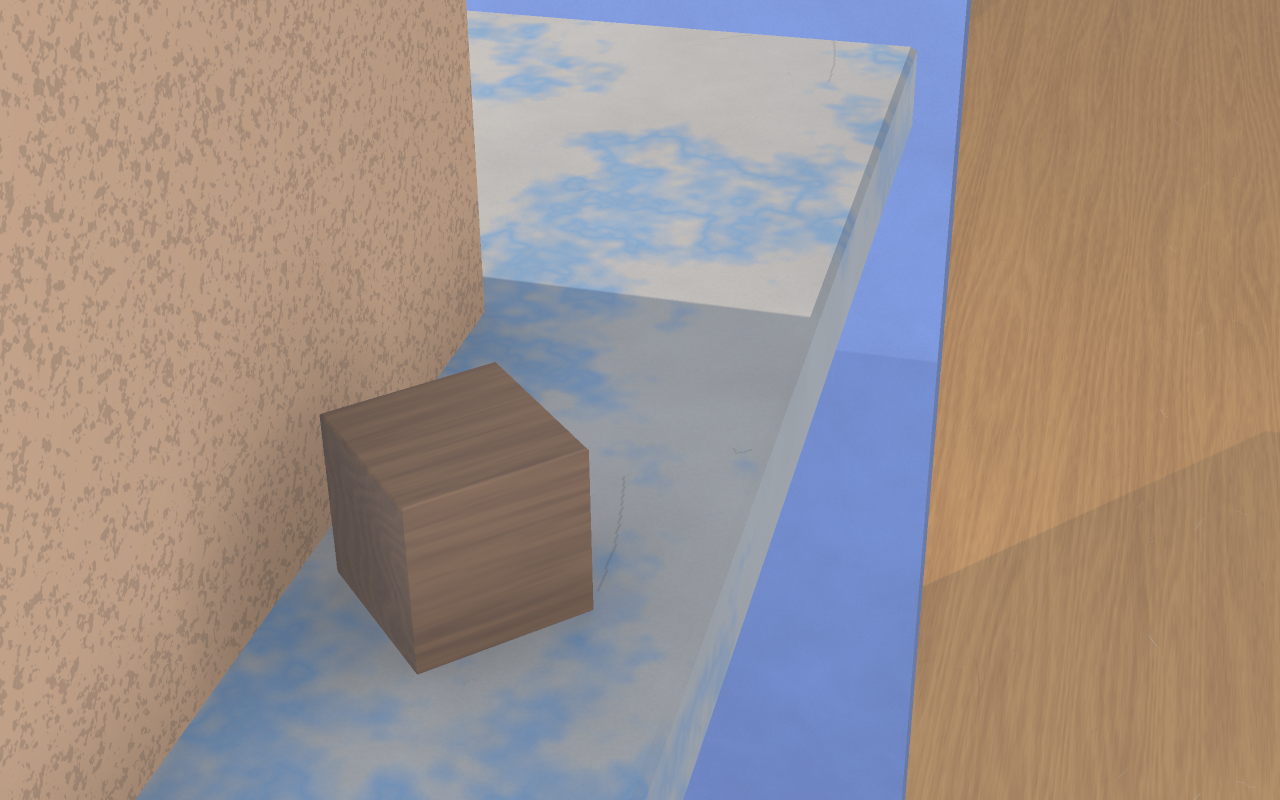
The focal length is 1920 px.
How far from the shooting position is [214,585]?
0.350 m

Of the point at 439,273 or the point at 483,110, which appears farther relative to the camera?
the point at 483,110

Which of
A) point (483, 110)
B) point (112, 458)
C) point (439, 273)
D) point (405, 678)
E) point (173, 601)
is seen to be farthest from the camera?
point (483, 110)

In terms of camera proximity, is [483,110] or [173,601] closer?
[173,601]

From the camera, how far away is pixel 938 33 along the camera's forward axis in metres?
0.688

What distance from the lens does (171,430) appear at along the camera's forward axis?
12.83 inches

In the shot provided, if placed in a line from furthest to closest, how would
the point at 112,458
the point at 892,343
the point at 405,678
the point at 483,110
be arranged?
the point at 892,343, the point at 483,110, the point at 405,678, the point at 112,458

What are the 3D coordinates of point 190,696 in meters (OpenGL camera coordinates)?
(-0.081, -0.053, -0.347)

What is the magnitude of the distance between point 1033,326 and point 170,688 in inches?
65.92

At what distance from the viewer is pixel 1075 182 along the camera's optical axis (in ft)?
7.303

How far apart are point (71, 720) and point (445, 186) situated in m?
0.173

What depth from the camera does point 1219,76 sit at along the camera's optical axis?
249.5 centimetres

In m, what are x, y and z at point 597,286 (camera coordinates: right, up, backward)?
(-0.011, 0.029, -0.489)

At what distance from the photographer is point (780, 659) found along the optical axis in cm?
85.3

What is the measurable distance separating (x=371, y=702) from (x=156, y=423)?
0.068 meters

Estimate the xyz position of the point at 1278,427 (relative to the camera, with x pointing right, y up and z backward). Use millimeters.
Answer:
(589, -25, -1772)

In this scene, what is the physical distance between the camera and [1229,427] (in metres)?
1.772

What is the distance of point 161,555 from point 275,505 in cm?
4.5

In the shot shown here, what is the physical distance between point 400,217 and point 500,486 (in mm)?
91

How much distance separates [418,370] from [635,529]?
72 mm

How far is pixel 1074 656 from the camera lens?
58.77 inches

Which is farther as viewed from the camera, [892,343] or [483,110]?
[892,343]

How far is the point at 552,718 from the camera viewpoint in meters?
0.348
